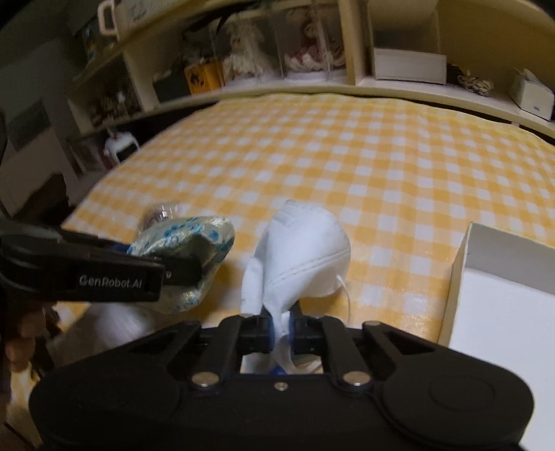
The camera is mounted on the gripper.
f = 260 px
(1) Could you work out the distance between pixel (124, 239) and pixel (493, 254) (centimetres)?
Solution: 40.9 cm
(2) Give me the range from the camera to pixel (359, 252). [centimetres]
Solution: 22.9 cm
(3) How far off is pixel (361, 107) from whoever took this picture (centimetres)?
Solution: 40.6 cm
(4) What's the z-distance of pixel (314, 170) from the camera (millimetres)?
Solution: 313 mm
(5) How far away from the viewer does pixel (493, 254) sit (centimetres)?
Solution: 16.6 cm
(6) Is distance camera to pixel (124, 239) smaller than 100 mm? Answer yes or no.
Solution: no
